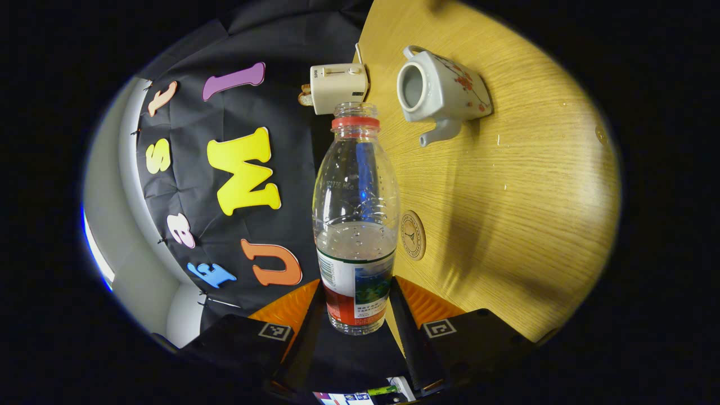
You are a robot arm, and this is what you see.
Is the spot at (277, 241) more than 150 centimetres from where the picture was taken? Reply YES or NO.
NO
The spot at (287, 185) closer than 100 centimetres to the lens? Reply YES or NO.
YES
How far off is the spot at (277, 241) from the spot at (266, 314), in cm?
66.2
From this vantage point, how far off is the spot at (219, 280), in cm?
72.8
the depth at the spot at (265, 124), in cm?
53.3
Please compute the straight-line distance between the spot at (287, 185) and the spot at (219, 280). Answer in cm.
83.9
